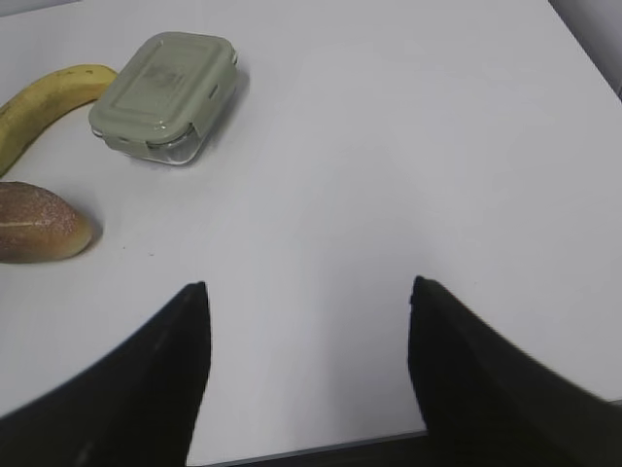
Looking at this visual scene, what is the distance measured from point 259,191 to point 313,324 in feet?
0.45

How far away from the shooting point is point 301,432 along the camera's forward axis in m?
0.31

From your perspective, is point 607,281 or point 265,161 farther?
point 265,161

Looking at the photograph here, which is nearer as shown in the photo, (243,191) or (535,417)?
(535,417)

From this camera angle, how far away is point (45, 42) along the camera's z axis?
60.8 cm

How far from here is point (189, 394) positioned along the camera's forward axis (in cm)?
10.2

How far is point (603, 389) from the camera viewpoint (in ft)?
1.00

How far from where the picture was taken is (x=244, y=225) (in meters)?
0.41

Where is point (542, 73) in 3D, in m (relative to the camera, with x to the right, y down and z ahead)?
(0.223, -0.138, 0.466)

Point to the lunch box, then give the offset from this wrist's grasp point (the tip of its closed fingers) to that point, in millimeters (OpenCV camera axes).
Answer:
(164, 94), offset (-132, -134, 308)

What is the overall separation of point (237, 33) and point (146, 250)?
296mm

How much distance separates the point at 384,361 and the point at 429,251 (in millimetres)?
94

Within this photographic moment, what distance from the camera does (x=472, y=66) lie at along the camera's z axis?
0.48 metres

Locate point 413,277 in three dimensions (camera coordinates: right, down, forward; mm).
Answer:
(77, 47, 365)

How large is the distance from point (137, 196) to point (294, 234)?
15.8 centimetres

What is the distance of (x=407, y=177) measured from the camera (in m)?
0.42

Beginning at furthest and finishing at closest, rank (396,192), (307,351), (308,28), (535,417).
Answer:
(308,28), (396,192), (307,351), (535,417)

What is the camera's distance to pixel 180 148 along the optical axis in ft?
1.39
